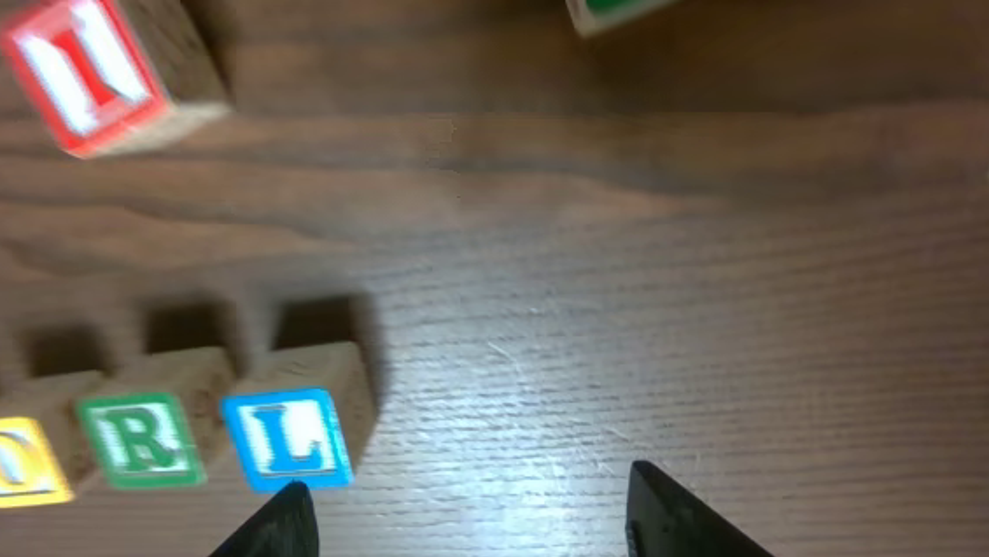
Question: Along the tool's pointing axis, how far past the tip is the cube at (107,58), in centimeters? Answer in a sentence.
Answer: The approach depth from the fingertips to the cube at (107,58) is about 6.2cm.

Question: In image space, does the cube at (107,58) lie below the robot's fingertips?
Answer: No.

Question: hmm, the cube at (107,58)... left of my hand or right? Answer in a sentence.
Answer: Aligning the TCP with the cube at (107,58) requires a shift to the left.

